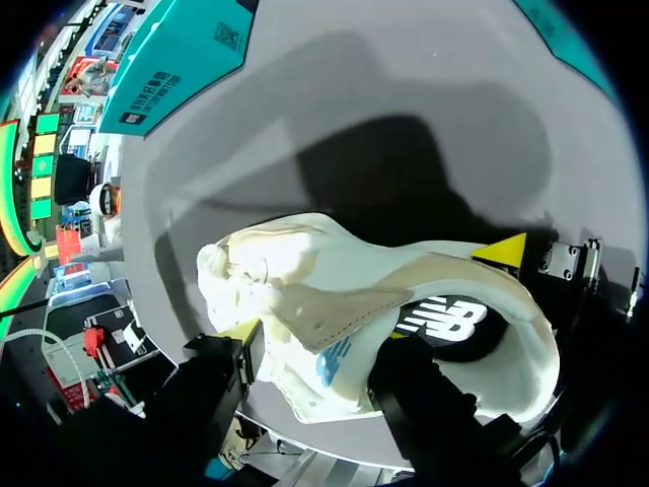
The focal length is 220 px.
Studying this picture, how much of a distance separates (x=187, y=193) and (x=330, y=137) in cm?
23.1

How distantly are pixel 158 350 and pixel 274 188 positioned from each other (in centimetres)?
196.9

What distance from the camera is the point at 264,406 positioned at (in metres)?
0.285

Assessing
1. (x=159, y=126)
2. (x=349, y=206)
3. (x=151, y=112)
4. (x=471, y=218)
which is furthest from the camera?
(x=159, y=126)

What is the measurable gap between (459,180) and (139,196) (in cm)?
60.3

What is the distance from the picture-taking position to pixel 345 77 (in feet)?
0.510

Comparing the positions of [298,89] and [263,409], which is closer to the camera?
[298,89]

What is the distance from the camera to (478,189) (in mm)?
126

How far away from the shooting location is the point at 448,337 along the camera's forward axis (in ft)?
0.367

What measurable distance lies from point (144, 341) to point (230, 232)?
75.01 inches

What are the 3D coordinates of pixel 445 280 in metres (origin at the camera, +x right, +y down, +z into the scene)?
(0.057, 0.017, 0.081)

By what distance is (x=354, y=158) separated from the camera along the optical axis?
0.167 metres

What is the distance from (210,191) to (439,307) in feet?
0.902

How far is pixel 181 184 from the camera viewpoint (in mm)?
283

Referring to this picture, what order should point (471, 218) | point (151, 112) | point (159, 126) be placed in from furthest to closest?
1. point (159, 126)
2. point (151, 112)
3. point (471, 218)

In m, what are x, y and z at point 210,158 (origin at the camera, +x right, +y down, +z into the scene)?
(-0.138, -0.109, 0.244)

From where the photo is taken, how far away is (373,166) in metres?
0.161

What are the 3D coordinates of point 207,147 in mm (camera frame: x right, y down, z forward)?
(-146, -127, 245)

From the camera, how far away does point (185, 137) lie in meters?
0.270

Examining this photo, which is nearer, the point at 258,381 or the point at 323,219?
the point at 323,219

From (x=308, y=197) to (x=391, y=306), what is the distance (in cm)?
13.2

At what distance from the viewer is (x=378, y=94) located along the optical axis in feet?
0.482

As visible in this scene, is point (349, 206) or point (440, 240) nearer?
point (440, 240)
